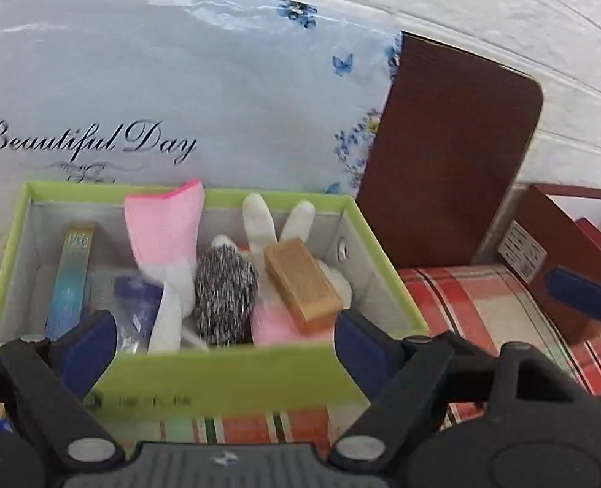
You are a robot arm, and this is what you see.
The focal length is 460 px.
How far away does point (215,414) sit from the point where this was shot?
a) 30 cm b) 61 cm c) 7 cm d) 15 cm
a
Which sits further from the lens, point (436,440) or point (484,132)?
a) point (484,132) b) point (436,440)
a
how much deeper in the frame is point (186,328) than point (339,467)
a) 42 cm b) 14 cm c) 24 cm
c
